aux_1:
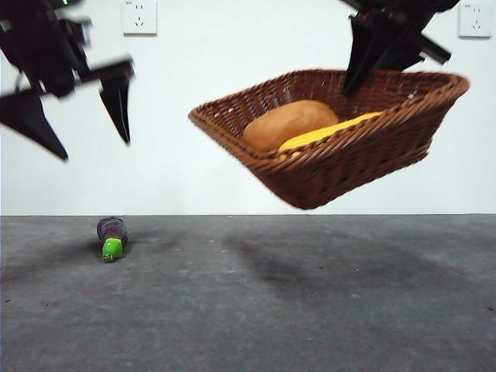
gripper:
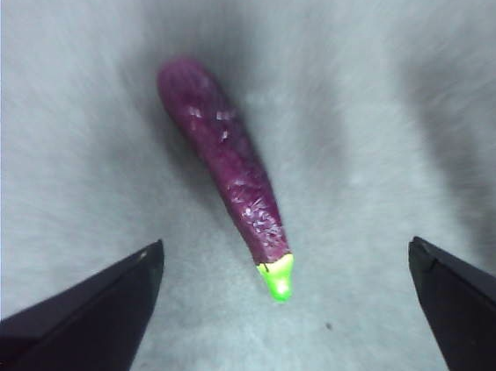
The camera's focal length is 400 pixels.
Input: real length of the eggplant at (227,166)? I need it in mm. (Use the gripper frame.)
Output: The true length of the eggplant at (227,166), not its pixel size, is 160 millimeters.
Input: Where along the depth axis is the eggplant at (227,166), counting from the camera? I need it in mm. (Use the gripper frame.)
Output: The eggplant at (227,166) has a depth from the camera of 248 millimeters.
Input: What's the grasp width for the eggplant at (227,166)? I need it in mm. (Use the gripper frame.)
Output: Side to side, the width of the eggplant at (227,166) is about 33 millimeters.
